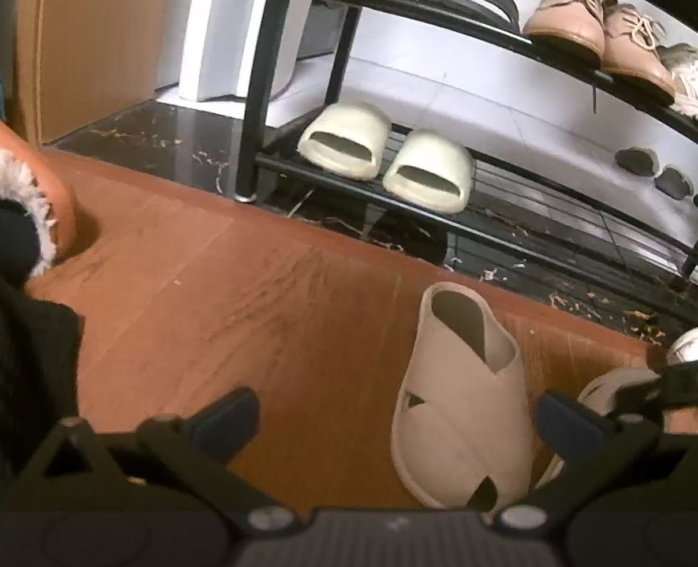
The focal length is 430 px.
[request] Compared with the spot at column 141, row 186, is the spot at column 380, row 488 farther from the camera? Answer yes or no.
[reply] no
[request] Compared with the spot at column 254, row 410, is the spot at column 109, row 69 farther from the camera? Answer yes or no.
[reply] yes
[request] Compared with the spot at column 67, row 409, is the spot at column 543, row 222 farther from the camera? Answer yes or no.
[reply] yes
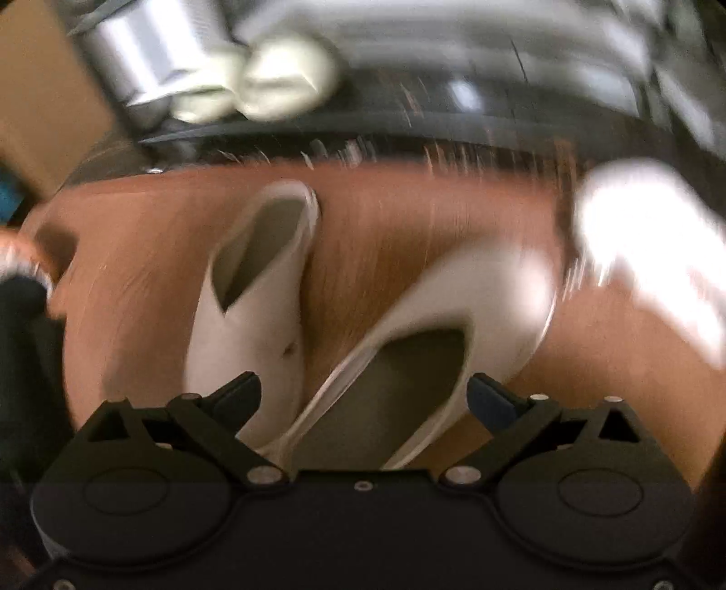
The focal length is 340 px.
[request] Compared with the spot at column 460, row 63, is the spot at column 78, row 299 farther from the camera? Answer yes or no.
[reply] no
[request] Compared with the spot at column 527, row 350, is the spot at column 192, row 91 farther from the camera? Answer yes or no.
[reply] yes
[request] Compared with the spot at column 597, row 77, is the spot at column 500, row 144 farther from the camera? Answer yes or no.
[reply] no
